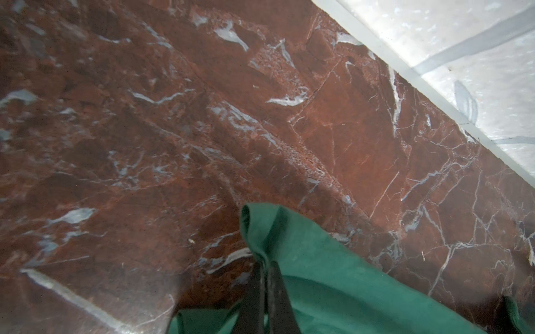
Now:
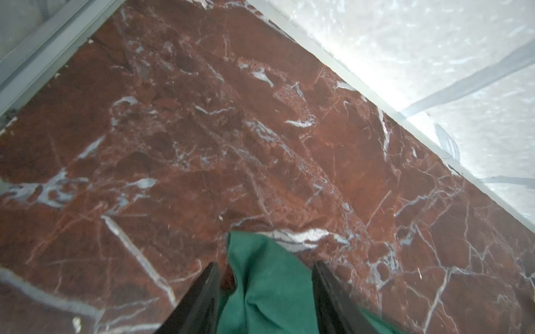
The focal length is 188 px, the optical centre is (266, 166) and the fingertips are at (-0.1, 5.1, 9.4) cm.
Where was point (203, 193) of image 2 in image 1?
[164, 214]
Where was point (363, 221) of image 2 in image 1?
[366, 213]
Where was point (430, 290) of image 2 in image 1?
[432, 271]
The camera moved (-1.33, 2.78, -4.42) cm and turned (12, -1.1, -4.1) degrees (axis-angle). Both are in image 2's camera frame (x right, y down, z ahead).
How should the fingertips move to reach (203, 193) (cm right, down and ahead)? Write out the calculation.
Match in image 1: (164, 214)
Lens distortion: small
With the camera's turn undone = (164, 214) rotated by (-12, 1.1, 4.1) degrees = (156, 250)
Shift in y = 250 - 193 = 57 px
Pixels from centre = 250 - 166 = 84 px
Depth = (focal length * move down - pixels from centre * move ahead) / shift = (188 * 2.78 - 84 * (-4.42)) / 57 = (522.64 - (-371.28)) / 57 = 893.92 / 57 = 15.7 cm
Right of the camera ≈ -5.3 cm
Down from the camera ≈ 2.1 cm
Offset = (right, down, depth) - fingertips = (-5.3, 2.1, 15.7) - (-0.1, 5.1, 9.4) = (-5.2, -3.0, 6.3) cm
Would the fingertips close on that exact spot? no
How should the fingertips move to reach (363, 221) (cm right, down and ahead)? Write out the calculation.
Match in image 1: (366, 213)
Lens distortion: small
With the camera's turn undone = (366, 213) rotated by (-12, 1.1, 4.1) degrees = (374, 267)
Shift in y = 267 - 221 = 46 px
Pixels from centre = 267 - 166 = 101 px
Depth = (focal length * move down - pixels from centre * move ahead) / shift = (188 * 2.78 - 101 * (-4.42)) / 46 = (522.64 - (-446.42)) / 46 = 969.06 / 46 = 21.1 cm
Right of the camera ≈ 10.9 cm
Down from the camera ≈ 5.8 cm
Offset = (right, down, depth) - fingertips = (10.9, 5.8, 21.1) - (-0.1, 5.1, 9.4) = (11.0, 0.7, 11.7) cm
Would the fingertips close on that exact spot? no
